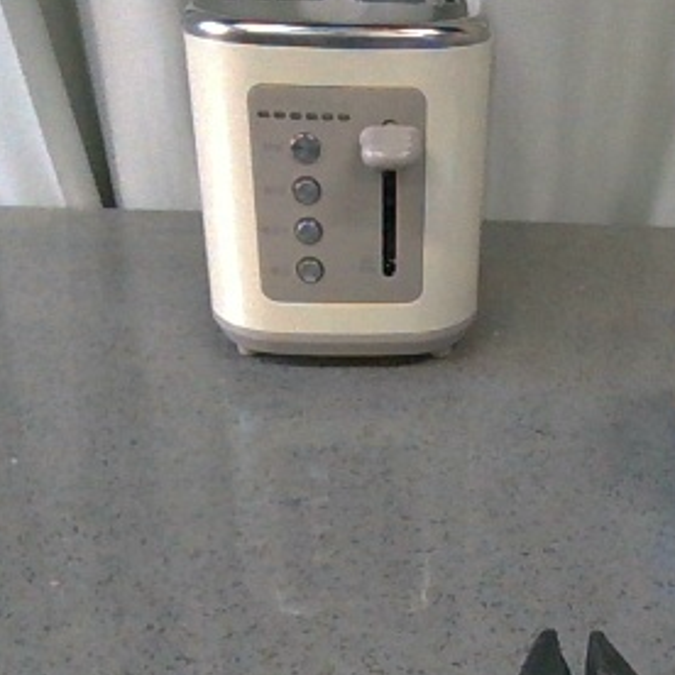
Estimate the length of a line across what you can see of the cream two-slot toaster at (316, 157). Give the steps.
True size ≈ 14.1 cm
Opposite edges: (199, 157), (483, 157)
Size in the image = 483 - 199 = 284 px
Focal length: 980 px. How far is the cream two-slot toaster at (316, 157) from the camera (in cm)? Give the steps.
Distance = focal length * true size / size in the image = 980 * 14.1 / 284 = 48.7 cm
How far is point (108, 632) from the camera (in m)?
0.362
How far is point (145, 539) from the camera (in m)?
0.410
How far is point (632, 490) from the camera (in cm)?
45.6
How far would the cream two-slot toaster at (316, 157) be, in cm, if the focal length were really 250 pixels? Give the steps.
Distance = focal length * true size / size in the image = 250 * 14.1 / 284 = 12.4 cm
